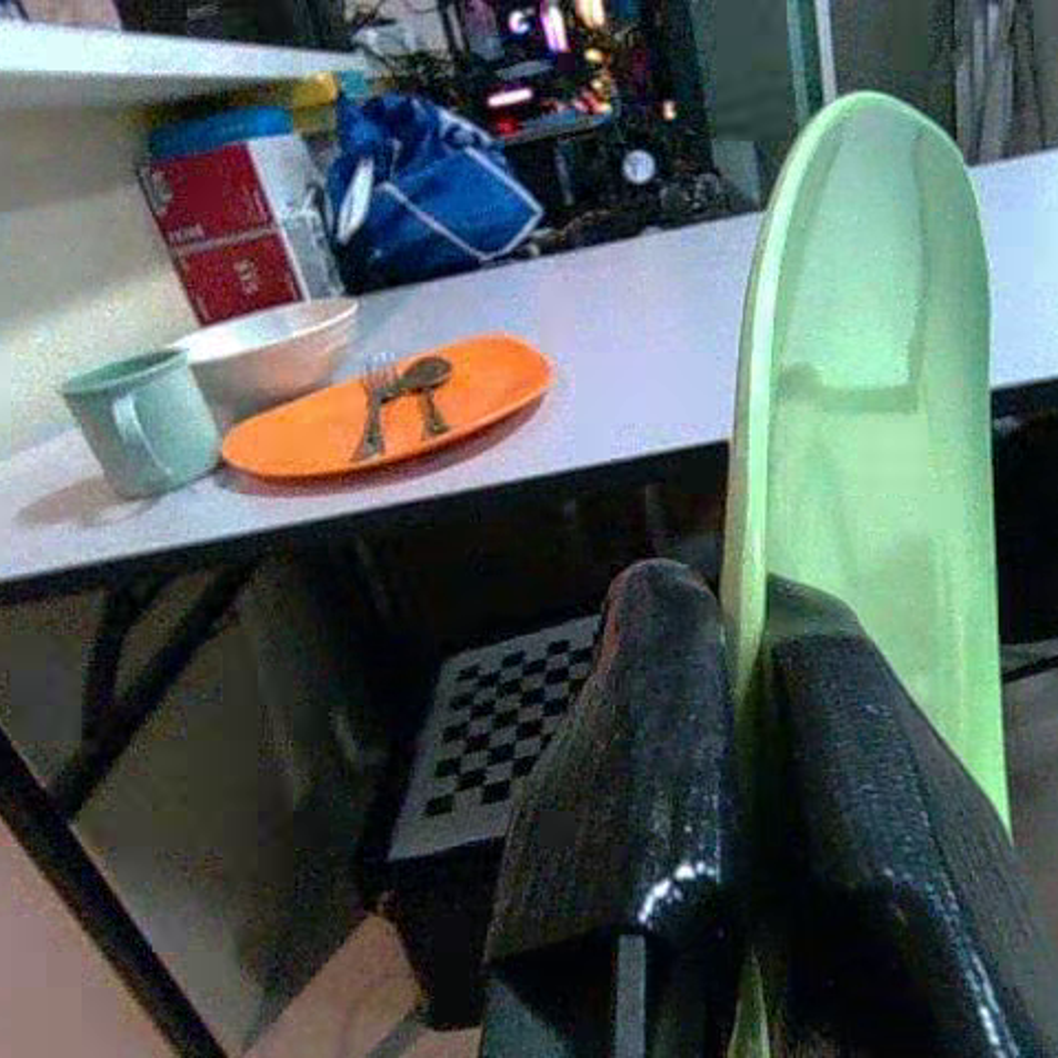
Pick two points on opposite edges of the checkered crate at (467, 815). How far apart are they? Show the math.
Real size ≈ 41.0 cm
Opposite edges: (416, 975), (526, 636)
Size in pixels = √((526 − 416)² + (975 − 636)²) = 356 px
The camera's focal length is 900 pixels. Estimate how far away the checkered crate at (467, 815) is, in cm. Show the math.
Distance from the camera = focal length × real size / size in pixels = 900 × 41.0 / 356 = 103.7 cm
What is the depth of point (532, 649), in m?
1.149
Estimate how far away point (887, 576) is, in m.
0.171
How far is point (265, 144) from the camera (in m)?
1.100
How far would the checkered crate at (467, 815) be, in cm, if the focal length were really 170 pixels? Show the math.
Distance from the camera = focal length × real size / size in pixels = 170 × 41.0 / 356 = 19.6 cm
